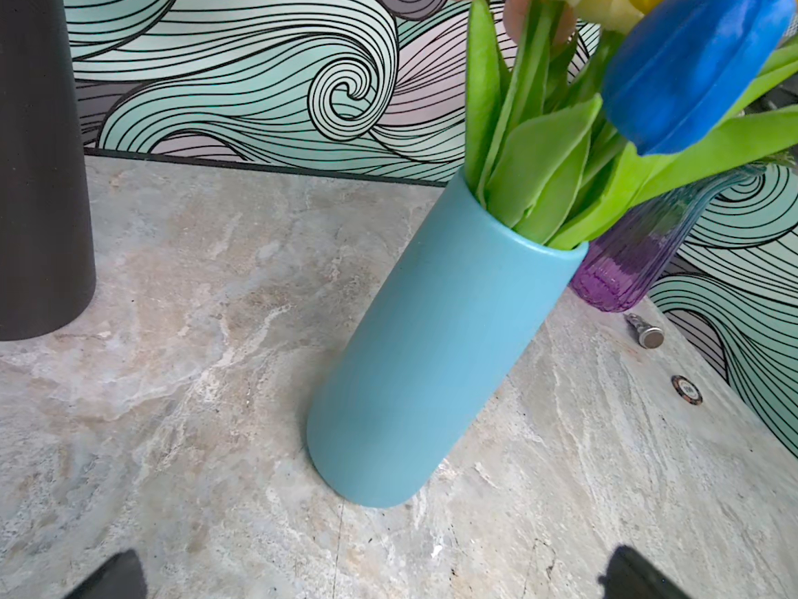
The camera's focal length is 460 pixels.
would 0.14 metres of forward travel leave the gripper short of the tulip near (x=691, y=58)
(A) No
(B) Yes
=> A
The tulip near (x=691, y=58) — left of the gripper or not?
(A) Yes
(B) No
=> B
From what the wrist cam shows, up or down to be dead-on the tulip near (x=691, y=58)?
(A) down
(B) up
=> B
remaining gripper advance to the light blue vase near (x=466, y=299)?
(A) 0.29 metres
(B) 0.13 metres
=> B
need to line the fingers up with the light blue vase near (x=466, y=299), which way, left or right?
(A) right
(B) left
=> A
